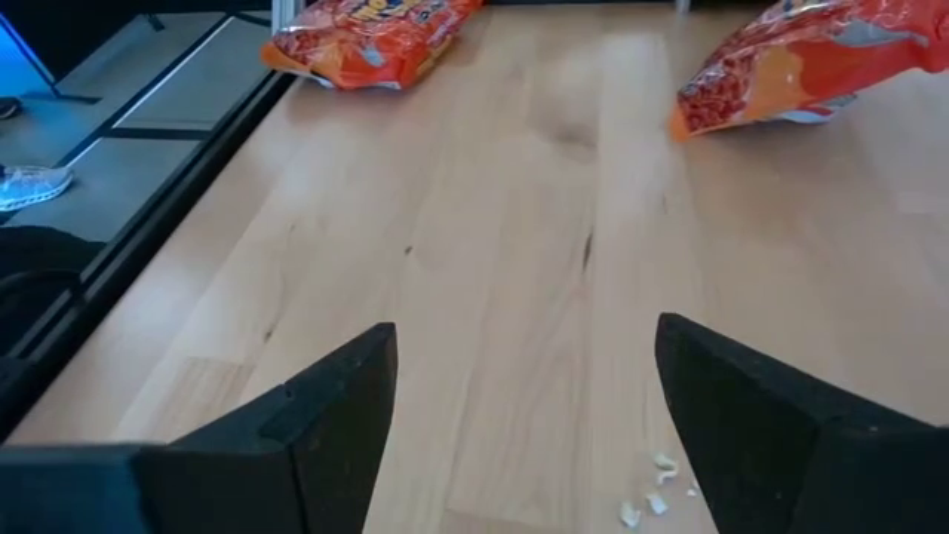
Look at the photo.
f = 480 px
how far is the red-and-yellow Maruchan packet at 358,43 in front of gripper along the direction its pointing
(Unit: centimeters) 26 cm in the pointing direction.
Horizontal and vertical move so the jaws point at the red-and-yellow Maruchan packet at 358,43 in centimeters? 9 cm to the left and 8 cm up, then it's aligned.
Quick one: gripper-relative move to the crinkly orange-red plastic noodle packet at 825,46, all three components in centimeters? The crinkly orange-red plastic noodle packet at 825,46 is 15 cm to the right, 7 cm up and 15 cm forward.
